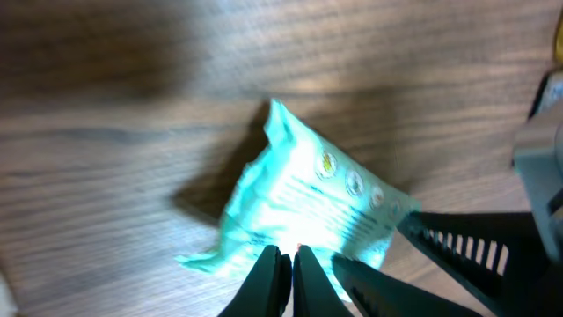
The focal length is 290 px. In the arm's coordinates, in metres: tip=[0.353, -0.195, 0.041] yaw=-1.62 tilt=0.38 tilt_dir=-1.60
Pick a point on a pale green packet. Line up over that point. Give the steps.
Pale green packet: at (311, 201)
Where the gripper would land: (257, 217)
Error right in the image ≈ 0.024 m
Error up in the image ≈ 0.002 m
Image right, in the arm's axes = (cos(yaw), sin(yaw)) = (cos(-1.62), sin(-1.62)) = (-0.049, -0.999)
Image up, in the arm's axes = (-sin(yaw), cos(yaw)) = (0.999, -0.049)
Move = error right × image right + error up × image up = 0.024 × (-0.049, -0.999) + 0.002 × (0.999, -0.049) = (0.001, -0.024) m
Goal = tip + move = (0.353, -0.195) + (0.001, -0.024) = (0.354, -0.219) m
Length of the move = √(0.001² + (-0.024)²) = 0.024 m
Lined up before the move (within 0.02 m)? 0.024 ≥ 0.02, so no
